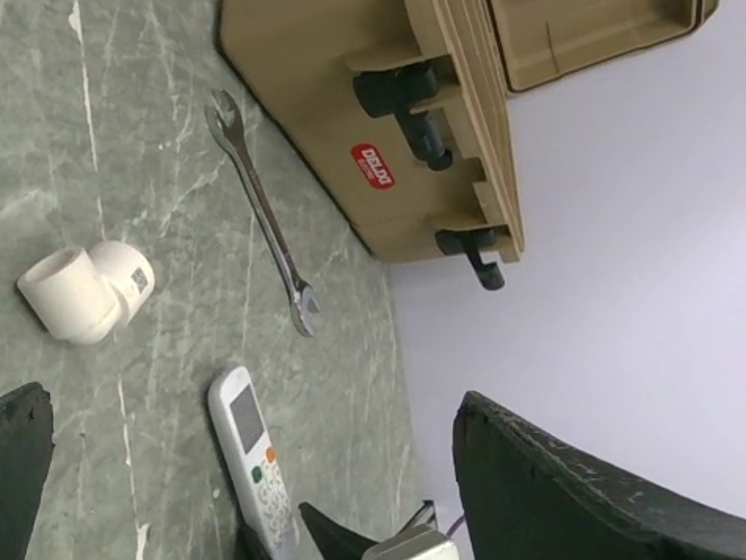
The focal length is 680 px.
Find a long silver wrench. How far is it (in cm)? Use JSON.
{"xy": [224, 113], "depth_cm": 52.2}
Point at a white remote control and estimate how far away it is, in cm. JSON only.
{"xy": [234, 407], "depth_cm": 43.5}
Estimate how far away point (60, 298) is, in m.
0.299
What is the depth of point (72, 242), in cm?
35.0
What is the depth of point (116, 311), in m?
0.325
